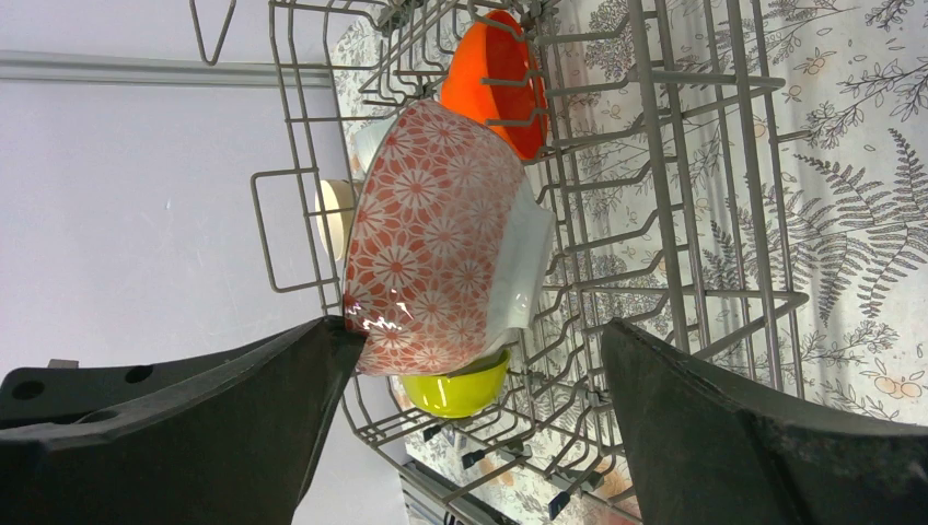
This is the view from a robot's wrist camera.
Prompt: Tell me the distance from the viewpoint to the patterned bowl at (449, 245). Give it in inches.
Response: 5.9in

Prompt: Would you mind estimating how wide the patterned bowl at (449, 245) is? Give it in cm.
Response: 6.6cm

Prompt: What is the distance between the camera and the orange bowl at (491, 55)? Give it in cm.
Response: 31.4cm

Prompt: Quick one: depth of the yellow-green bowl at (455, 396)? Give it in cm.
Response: 41.3cm

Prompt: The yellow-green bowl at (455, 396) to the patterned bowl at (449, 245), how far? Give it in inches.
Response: 11.4in

